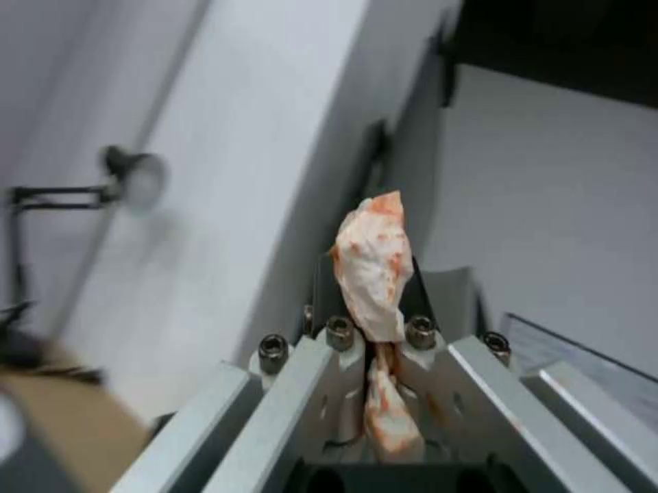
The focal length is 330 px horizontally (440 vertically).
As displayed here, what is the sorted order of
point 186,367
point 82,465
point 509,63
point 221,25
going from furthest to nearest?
point 509,63, point 221,25, point 186,367, point 82,465

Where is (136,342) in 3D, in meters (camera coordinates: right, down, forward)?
(-0.509, 0.187, 0.871)

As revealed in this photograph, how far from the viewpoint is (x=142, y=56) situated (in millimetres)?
1043

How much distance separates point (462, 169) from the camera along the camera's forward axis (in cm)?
269.0

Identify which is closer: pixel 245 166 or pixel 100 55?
pixel 245 166

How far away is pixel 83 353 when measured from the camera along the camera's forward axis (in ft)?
2.980

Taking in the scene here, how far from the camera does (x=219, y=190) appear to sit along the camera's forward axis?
0.907m

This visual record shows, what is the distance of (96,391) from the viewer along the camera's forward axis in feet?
2.771

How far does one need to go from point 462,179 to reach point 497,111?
0.513 metres

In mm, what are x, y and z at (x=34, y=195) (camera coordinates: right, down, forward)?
(-727, -96, 813)

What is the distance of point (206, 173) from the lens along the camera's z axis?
92.9cm

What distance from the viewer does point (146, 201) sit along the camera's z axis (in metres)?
0.848

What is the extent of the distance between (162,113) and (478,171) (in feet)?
7.731

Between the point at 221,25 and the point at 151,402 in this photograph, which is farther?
the point at 221,25

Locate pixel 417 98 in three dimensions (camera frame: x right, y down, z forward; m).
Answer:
(0.193, -0.250, 0.746)

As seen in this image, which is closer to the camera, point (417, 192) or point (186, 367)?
point (186, 367)

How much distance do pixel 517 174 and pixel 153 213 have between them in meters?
2.546

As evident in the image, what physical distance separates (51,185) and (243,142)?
63.3 cm

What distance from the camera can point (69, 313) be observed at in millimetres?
952

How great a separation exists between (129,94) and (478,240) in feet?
7.626

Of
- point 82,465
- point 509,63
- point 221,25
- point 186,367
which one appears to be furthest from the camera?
point 509,63

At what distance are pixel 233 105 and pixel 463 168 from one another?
7.235 feet

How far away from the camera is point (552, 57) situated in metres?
2.602
